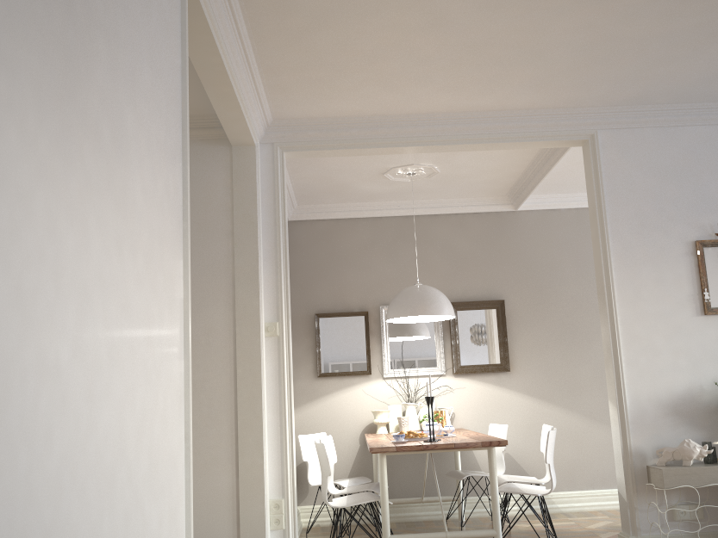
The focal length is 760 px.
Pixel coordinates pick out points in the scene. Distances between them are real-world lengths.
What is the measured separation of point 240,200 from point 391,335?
256cm

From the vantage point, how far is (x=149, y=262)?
2.06m

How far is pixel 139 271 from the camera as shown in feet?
6.41

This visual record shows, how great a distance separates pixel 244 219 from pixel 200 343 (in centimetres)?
78

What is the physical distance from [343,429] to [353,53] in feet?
12.1

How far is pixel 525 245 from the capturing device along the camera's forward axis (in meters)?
6.92

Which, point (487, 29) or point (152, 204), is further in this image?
point (487, 29)

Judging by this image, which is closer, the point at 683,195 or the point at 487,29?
the point at 487,29

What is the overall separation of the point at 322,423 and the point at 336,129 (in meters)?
2.88

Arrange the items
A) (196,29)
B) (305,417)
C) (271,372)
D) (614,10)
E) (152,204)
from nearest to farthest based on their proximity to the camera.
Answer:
1. (152,204)
2. (196,29)
3. (614,10)
4. (271,372)
5. (305,417)

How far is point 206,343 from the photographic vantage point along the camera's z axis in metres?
4.50

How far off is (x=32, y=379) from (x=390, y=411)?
544 centimetres

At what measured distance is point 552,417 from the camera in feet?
21.9

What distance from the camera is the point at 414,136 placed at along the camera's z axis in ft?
15.9

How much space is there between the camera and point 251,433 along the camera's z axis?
14.5 feet

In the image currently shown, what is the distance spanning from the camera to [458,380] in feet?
22.0

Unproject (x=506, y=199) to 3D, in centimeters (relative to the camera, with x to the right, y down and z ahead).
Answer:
(134, -63, 691)

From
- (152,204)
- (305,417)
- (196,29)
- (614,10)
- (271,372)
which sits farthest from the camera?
(305,417)

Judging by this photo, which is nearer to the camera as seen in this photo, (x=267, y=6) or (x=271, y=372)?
(x=267, y=6)

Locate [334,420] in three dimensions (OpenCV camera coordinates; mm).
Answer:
(-209, 1318, 6653)

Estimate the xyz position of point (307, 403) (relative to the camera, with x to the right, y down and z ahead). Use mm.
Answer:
(-450, 1172, 6676)

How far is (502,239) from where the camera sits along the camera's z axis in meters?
6.93

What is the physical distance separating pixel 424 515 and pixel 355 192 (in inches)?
110
